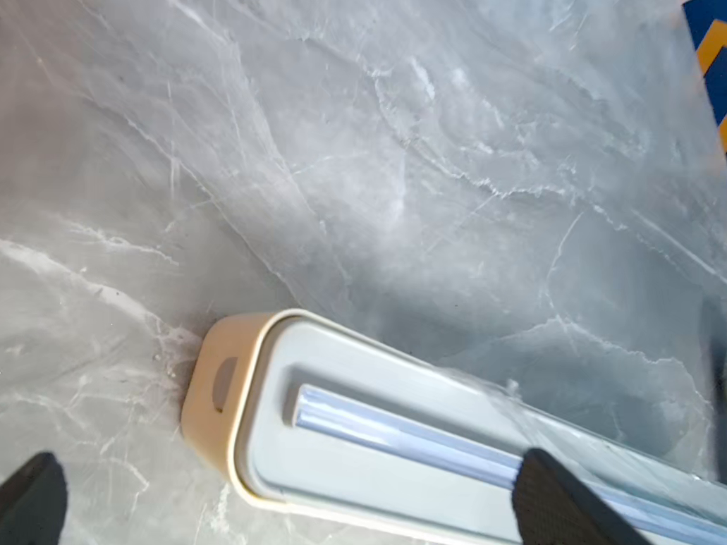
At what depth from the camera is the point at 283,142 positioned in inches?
8.68

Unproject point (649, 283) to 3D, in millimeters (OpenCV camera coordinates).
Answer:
(211, 4, 398)

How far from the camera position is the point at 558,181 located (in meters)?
0.346

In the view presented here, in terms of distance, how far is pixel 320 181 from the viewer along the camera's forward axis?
0.760 feet

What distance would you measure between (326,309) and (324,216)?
0.042 metres

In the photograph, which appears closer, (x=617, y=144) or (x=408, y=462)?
(x=408, y=462)

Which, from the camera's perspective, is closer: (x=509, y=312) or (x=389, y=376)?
(x=389, y=376)

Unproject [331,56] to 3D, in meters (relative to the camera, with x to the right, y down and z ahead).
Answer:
(-0.018, -0.108, 0.242)

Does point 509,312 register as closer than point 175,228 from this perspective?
No

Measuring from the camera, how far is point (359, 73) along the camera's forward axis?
252 millimetres

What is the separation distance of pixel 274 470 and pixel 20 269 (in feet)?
0.361

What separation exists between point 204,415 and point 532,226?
0.790 ft

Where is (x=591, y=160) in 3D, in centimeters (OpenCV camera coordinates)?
(16.6, -8.1, 37.4)

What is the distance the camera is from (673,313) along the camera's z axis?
411 mm

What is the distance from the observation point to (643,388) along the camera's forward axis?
376 millimetres

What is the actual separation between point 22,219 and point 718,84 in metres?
0.669

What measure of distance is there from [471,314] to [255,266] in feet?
0.438

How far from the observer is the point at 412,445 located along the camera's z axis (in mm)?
173

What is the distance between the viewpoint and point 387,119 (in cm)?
26.1

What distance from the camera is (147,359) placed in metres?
0.179

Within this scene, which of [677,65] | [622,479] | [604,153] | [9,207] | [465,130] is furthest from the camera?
[677,65]

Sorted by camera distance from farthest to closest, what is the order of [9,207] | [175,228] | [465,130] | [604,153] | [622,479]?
[604,153]
[465,130]
[622,479]
[175,228]
[9,207]

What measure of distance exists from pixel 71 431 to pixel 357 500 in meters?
0.102
